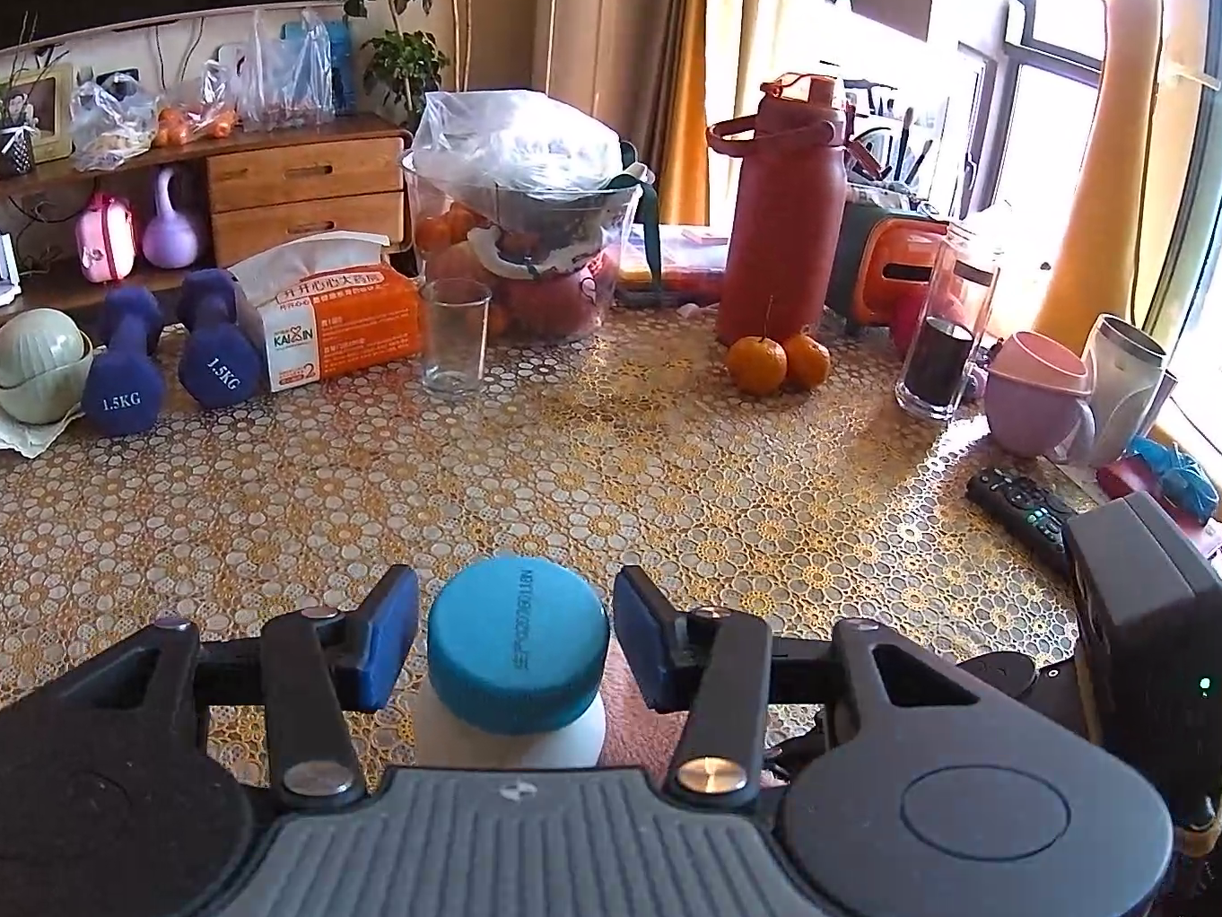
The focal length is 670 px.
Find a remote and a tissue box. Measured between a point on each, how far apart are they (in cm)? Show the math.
Remote: at (1034, 516), depth ≈ 38.7 cm
Tissue box: at (355, 317), depth ≈ 50.1 cm
Difference across the image ≈ 53.0 cm
Depth difference = 50.1 − 38.7 = 11.4 cm
Straight-line distance = √(difference across the image² + depth difference²) = √(53.0² + 11.4²) = 54.2 cm
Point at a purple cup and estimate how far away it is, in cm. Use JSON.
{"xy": [1034, 418], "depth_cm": 45.0}
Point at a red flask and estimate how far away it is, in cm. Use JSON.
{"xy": [794, 171], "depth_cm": 50.5}
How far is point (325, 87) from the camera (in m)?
1.548
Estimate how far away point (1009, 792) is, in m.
0.045
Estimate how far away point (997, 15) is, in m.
1.853
